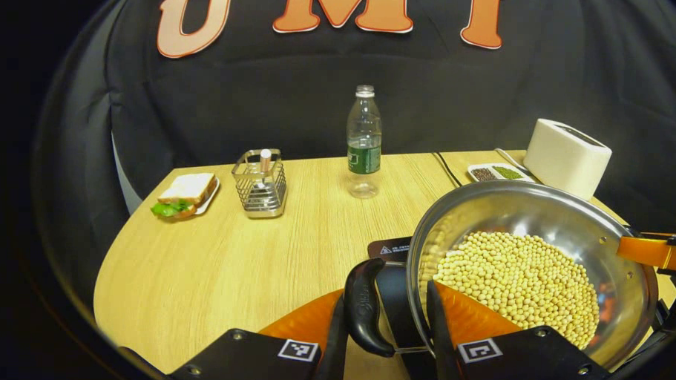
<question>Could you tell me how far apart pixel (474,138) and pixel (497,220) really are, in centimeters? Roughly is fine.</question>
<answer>Somewhere around 55 centimeters.</answer>
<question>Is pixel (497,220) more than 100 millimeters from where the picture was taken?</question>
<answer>Yes.</answer>
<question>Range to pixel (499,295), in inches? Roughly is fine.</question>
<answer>It's roughly 6 inches from the lens.</answer>
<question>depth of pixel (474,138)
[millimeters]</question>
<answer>Close to 656 millimeters.</answer>
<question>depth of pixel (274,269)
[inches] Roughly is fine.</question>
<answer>13 inches from the camera.</answer>
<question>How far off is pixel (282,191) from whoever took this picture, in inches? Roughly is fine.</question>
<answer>The depth is 17 inches.</answer>
